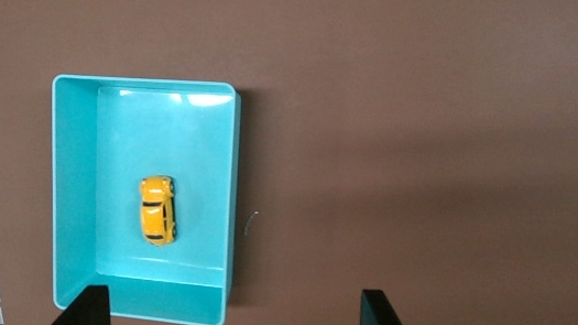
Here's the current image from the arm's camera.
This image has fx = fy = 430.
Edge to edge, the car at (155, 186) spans 4.6 cm.
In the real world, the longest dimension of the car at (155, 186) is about 10.3 cm.
